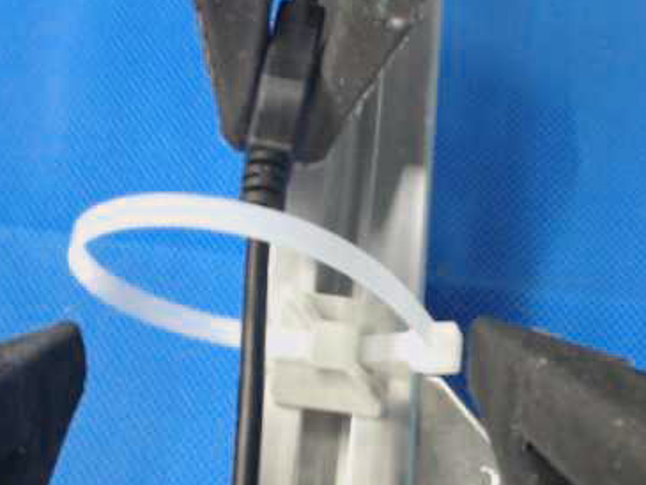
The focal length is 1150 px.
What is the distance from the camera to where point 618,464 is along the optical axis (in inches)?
3.95

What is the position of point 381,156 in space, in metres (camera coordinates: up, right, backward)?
(0.016, 0.011, -0.214)

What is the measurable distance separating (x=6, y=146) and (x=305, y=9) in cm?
8.9

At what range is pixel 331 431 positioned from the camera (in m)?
0.19

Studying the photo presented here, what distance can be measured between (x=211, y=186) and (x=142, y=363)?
40 mm

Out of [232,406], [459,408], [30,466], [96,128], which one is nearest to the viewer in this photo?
[30,466]

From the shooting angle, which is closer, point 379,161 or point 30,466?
point 30,466

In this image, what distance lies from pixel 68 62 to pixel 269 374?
0.10 meters

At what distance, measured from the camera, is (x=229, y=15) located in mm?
159

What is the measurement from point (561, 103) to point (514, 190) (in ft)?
0.08

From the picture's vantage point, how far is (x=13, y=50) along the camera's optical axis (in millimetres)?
248

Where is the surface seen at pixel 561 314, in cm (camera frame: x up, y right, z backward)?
(-1.4, 4.6, -22.5)

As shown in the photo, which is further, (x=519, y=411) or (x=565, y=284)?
(x=565, y=284)

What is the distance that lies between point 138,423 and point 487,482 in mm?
67

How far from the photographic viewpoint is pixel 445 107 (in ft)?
0.80

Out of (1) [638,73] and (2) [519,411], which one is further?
(1) [638,73]

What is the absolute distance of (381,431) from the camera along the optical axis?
18.7 cm

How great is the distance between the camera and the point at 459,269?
9.00 inches

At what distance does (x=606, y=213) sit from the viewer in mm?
234

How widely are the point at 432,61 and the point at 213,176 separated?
51mm

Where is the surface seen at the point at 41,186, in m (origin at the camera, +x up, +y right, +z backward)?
(0.011, -0.058, -0.235)

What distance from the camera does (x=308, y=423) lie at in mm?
188

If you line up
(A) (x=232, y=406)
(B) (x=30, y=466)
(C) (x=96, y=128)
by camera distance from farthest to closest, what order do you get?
(C) (x=96, y=128) → (A) (x=232, y=406) → (B) (x=30, y=466)
